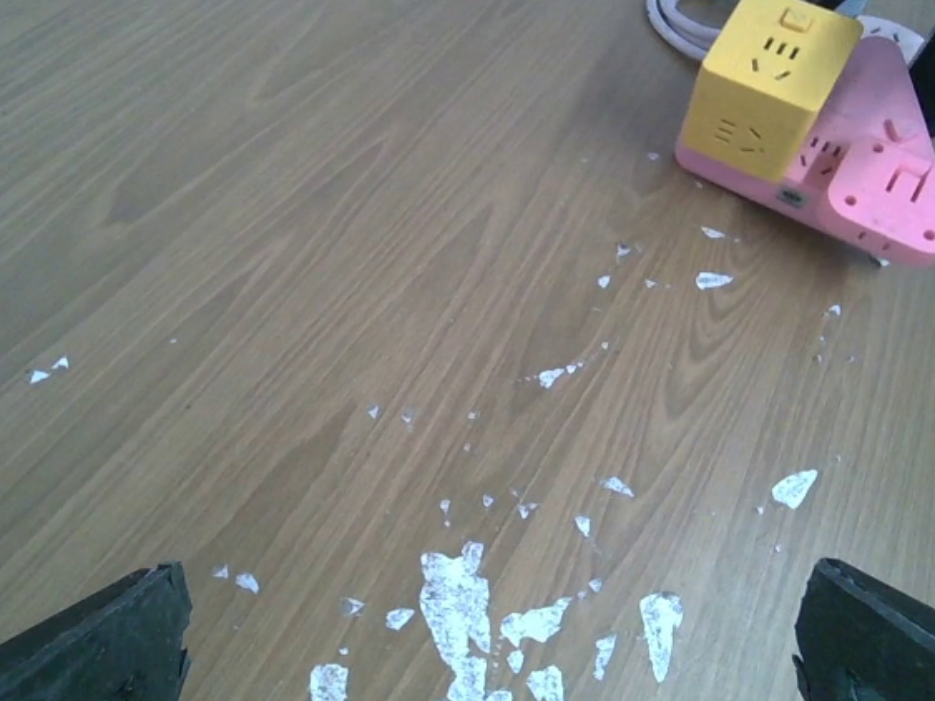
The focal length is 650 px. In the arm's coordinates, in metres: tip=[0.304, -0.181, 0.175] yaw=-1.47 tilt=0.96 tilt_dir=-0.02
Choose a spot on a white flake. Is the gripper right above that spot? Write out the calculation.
White flake: at (793, 489)
Where the gripper would land: (416, 683)
Error right in the image ≈ 0.171 m
Error up in the image ≈ 0.082 m
Image right, in the arm's axes = (cos(yaw), sin(yaw)) = (cos(-1.47), sin(-1.47)) = (0.101, -0.995)
Image up, in the arm's axes = (-sin(yaw), cos(yaw)) = (0.995, 0.101)
Move = error right · image right + error up · image up = 0.171 · (0.101, -0.995) + 0.082 · (0.995, 0.101) = (0.099, -0.162) m
Goal = tip + move = (0.304, -0.181) + (0.099, -0.162) = (0.403, -0.343) m
Distance to move = √(0.099² + (-0.162)²) = 0.190 m
Lined up (within 0.02 m)? 0.190 ≥ 0.02, so no
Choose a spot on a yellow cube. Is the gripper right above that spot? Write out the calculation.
Yellow cube: at (774, 65)
Where the gripper would land: (416, 683)
Error right in the image ≈ 0.153 m
Error up in the image ≈ 0.262 m
Image right, in the arm's axes = (cos(yaw), sin(yaw)) = (cos(-1.47), sin(-1.47)) = (0.101, -0.995)
Image up, in the arm's axes = (-sin(yaw), cos(yaw)) = (0.995, 0.101)
Move = error right · image right + error up · image up = 0.153 · (0.101, -0.995) + 0.262 · (0.995, 0.101) = (0.276, -0.126) m
Goal = tip + move = (0.304, -0.181) + (0.276, -0.126) = (0.580, -0.307) m
Distance to move = √(0.276² + (-0.126)²) = 0.303 m
Lined up (within 0.02 m)? 0.303 ≥ 0.02, so no
